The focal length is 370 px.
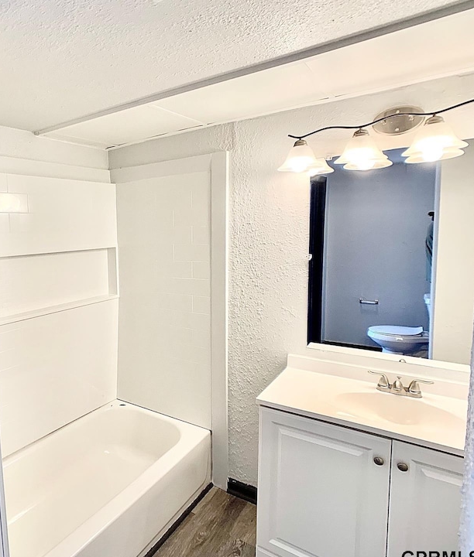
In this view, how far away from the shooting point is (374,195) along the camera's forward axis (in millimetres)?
1769

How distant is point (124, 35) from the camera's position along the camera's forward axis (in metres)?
1.12

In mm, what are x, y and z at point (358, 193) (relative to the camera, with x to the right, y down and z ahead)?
(602, -419, 1811)

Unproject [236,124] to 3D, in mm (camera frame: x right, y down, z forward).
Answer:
(-2, -845, 2019)

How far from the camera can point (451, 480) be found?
50.1 inches

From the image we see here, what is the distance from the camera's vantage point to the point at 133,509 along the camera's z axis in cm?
170

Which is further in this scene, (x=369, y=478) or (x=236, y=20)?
(x=369, y=478)

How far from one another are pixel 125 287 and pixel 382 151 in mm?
1830

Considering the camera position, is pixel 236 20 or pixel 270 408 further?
pixel 270 408

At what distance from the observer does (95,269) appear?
255cm

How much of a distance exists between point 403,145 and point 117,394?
2.41 meters

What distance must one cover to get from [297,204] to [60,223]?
142 cm

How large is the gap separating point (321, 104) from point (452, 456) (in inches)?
61.6

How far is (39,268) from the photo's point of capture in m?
2.20

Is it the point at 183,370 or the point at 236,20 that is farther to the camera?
the point at 183,370

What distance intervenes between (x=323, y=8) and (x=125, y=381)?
2.43 metres

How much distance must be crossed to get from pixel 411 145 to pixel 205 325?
144cm

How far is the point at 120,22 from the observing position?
41.3 inches

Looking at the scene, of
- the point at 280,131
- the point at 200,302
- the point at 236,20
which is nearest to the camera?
the point at 236,20

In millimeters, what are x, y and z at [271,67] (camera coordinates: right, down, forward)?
(125, -763, 1327)

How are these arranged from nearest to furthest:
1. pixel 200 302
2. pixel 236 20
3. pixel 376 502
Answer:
pixel 236 20 → pixel 376 502 → pixel 200 302

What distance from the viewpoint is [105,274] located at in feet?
8.64

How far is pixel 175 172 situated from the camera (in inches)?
88.8
